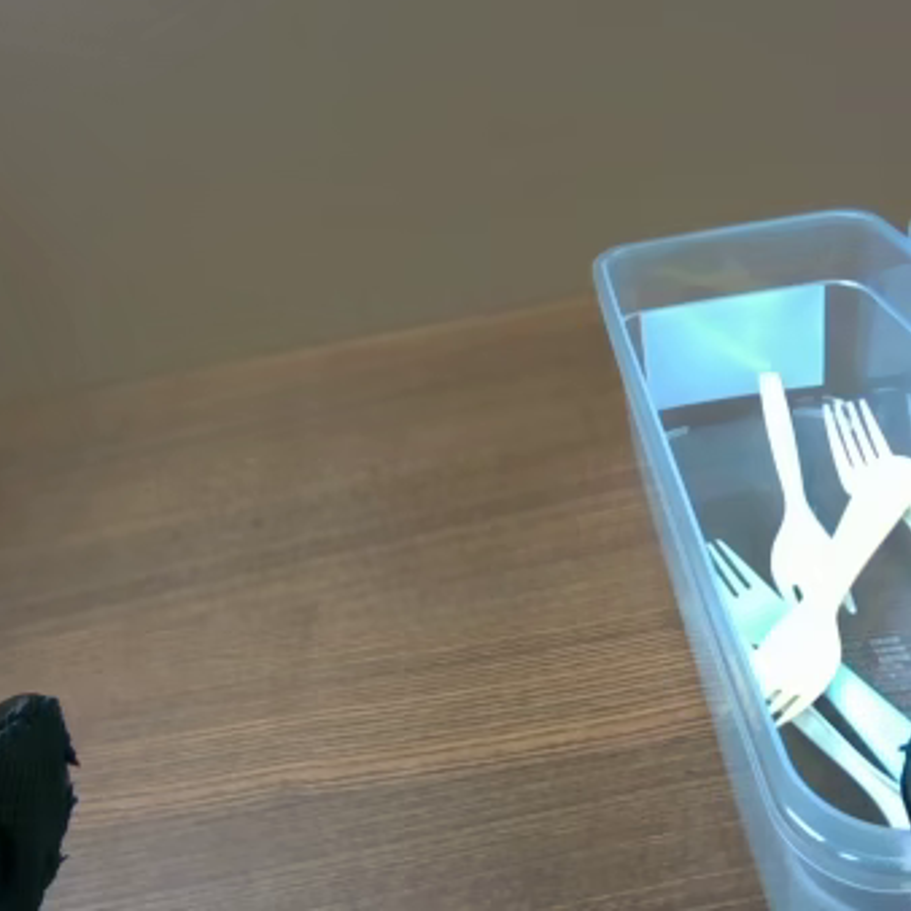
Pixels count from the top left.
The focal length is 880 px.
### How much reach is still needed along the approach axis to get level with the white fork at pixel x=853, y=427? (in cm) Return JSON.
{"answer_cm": 30.3}

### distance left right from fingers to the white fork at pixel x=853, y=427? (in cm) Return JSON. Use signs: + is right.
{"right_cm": 17.1}

